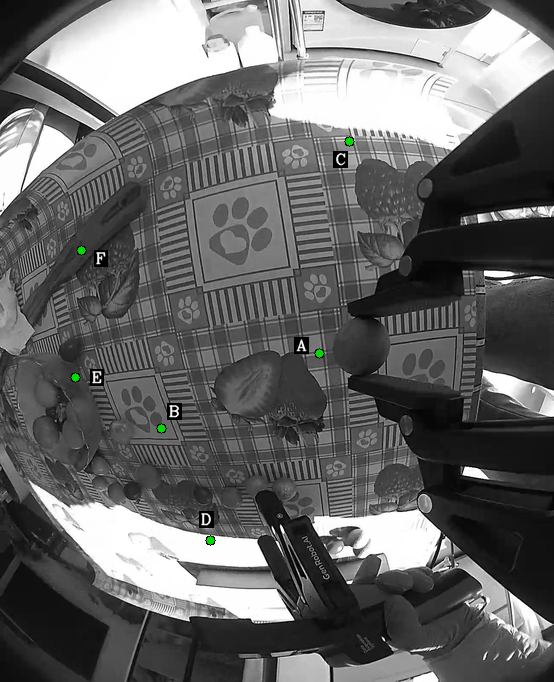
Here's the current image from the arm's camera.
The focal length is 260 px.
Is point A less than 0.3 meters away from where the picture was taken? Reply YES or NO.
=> YES
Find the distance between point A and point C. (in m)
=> 0.159 meters
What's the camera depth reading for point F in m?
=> 0.160 meters
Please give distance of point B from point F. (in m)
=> 0.177 meters
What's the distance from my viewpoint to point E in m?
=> 0.178 meters
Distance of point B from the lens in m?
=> 0.213 meters
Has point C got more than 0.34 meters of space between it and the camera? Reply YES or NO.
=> NO
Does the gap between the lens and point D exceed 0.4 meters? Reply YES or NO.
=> NO
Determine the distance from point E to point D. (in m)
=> 0.256 meters
